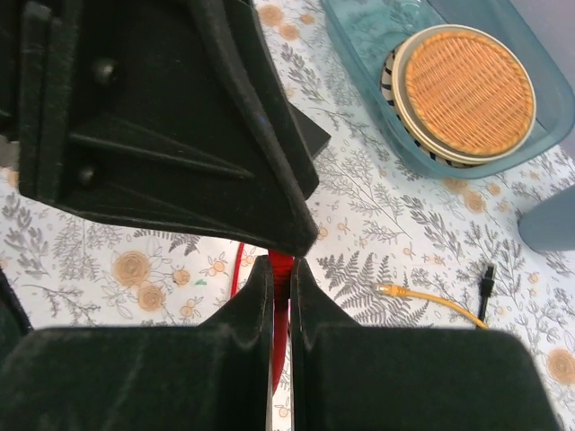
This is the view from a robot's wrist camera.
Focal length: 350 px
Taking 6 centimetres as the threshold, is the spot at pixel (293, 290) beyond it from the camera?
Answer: yes
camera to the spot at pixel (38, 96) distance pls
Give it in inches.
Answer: roughly 3.1 inches
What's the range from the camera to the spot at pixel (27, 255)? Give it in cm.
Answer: roughly 39.0 centimetres
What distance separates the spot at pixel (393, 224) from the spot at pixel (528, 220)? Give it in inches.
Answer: roughly 7.0 inches
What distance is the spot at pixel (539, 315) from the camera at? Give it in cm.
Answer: roughly 43.8 centimetres
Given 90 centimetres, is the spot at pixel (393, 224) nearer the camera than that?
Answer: yes
